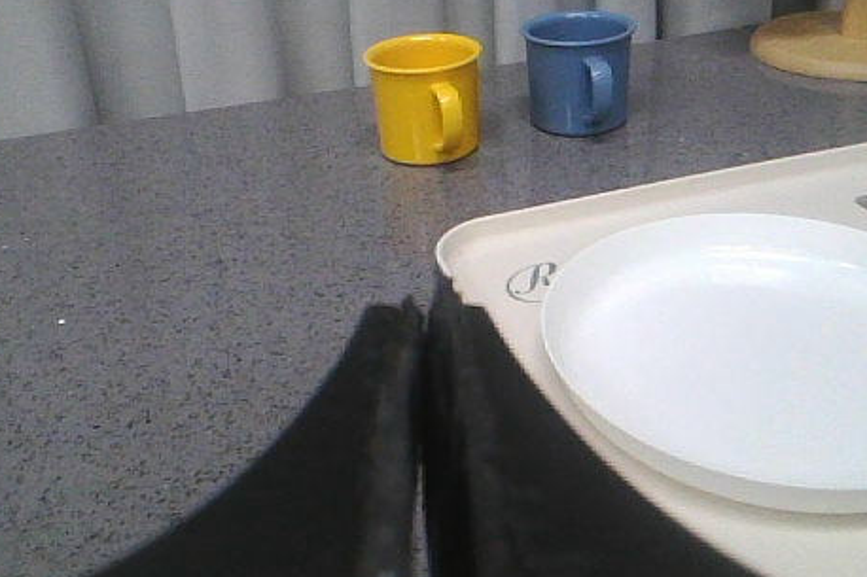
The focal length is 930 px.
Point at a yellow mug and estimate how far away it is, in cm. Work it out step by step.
Pixel: (424, 74)
Edges: (375, 98), (479, 98)
Size in the image = 479 − 375 = 104 px
True size ≈ 6.8 cm
Distance from the camera = focal length × true size ÷ size in the image = 930 × 6.8 ÷ 104 = 60.8 cm
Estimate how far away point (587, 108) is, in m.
0.63
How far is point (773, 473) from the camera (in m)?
0.33
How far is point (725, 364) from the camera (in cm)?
38.9
